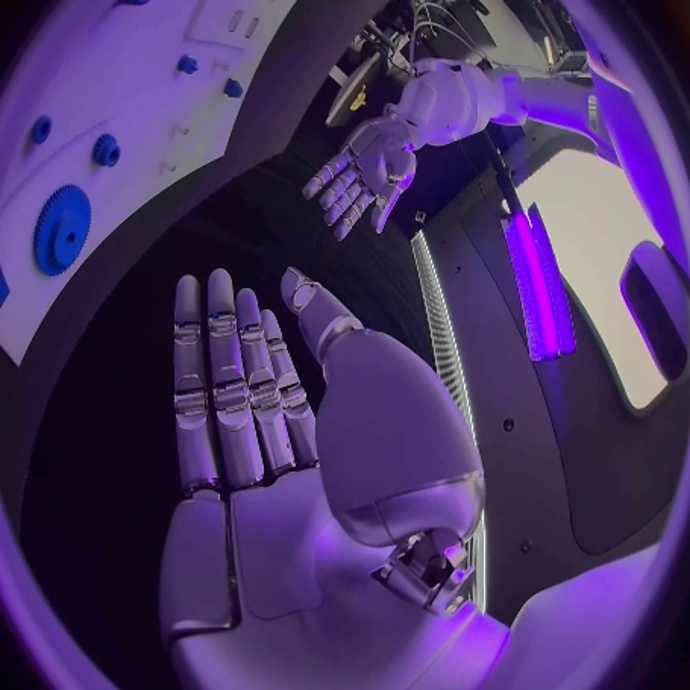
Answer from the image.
- From the camera's point of view, is the spot at (489, 392) or the spot at (460, 175) farther away? Use a full sentence.
- Out of the spot at (460, 175) and the spot at (489, 392), the one further from the camera is the spot at (460, 175).
- Okay, the spot at (437, 241) versus the spot at (499, 305): which one's closer to the camera? Use a full sentence.
- Of the spot at (499, 305) and the spot at (437, 241), the one nearer the lens is the spot at (499, 305).
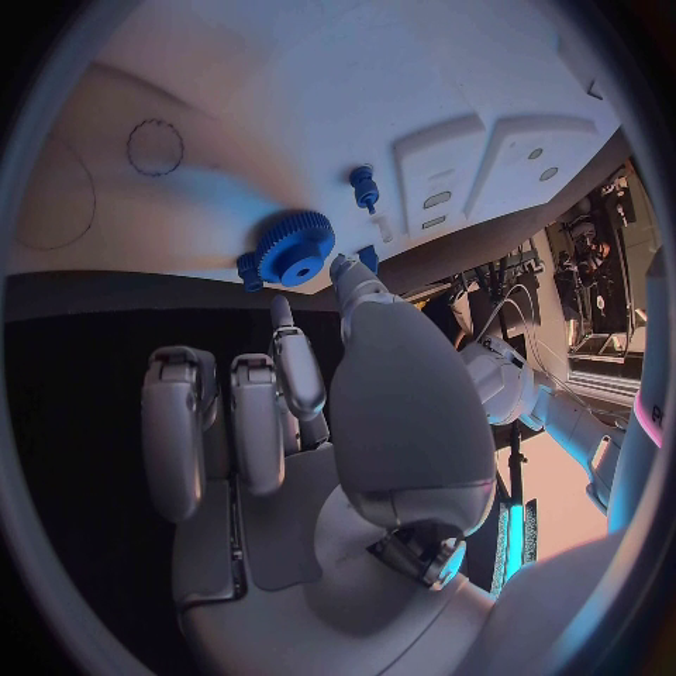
- From the camera's point of view, is the spot at (396, 131) or the gear at (293, 249) farther away? Use a full sentence.
- Out of the gear at (293, 249) and the spot at (396, 131), the one further from the camera is the gear at (293, 249).
- Okay, the spot at (449, 209) versus the spot at (286, 235): which one's closer to the camera? Use a full sentence.
- Of the spot at (286, 235) and the spot at (449, 209), the one nearer the lens is the spot at (286, 235).
